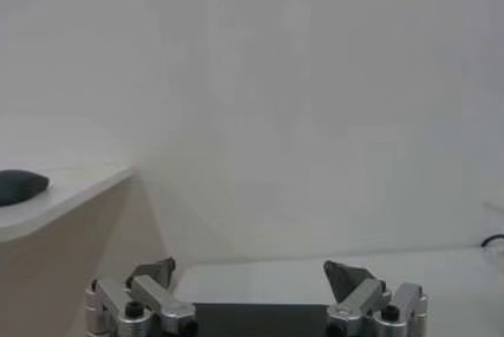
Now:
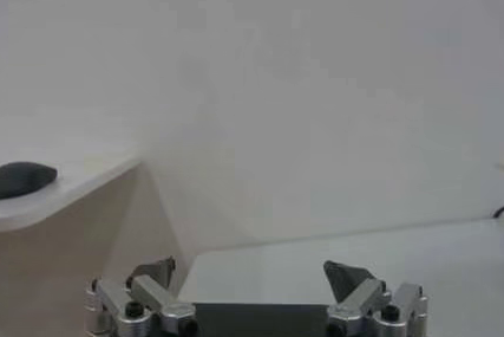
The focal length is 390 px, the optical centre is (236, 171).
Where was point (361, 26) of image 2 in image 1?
[360, 51]
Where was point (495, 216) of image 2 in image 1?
[482, 245]
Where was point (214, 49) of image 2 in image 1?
[213, 65]
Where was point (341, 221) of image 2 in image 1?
[331, 242]
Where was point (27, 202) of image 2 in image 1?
[18, 213]
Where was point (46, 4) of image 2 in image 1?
[48, 11]
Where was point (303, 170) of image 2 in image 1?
[296, 189]
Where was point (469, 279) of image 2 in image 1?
[453, 309]
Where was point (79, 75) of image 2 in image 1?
[77, 82]
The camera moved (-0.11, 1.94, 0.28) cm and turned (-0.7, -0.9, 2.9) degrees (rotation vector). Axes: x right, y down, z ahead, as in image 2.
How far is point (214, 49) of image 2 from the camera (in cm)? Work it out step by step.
Same point in image 1: (213, 65)
Lens distortion: small
Without the rotation = (213, 65) rotated by (0.7, 0.9, -2.9) degrees = (214, 61)
Parallax in y = 61 - 49 = 12 px
Pixels from centre = 61 - 171 = -110 px
Depth = (focal length × move down - pixels from centre × move ahead) / parallax = (390 × 1.94 - (-110) × 0.28) / 12 = (756.6 - (-30.8)) / 12 = 787.4 / 12 = 65.6 cm
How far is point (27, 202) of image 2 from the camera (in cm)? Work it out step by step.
Same point in image 1: (18, 213)
Lens distortion: small
Without the rotation = (18, 213) rotated by (0.7, 0.9, -2.9) degrees = (29, 219)
Parallax in y = 219 - 202 = 17 px
Pixels from centre = 219 - 171 = 48 px
Depth = (focal length × move down - pixels from centre × move ahead) / parallax = (390 × 1.94 - 48 × 0.28) / 17 = (756.6 - 13.44) / 17 = 743.16 / 17 = 43.7 cm
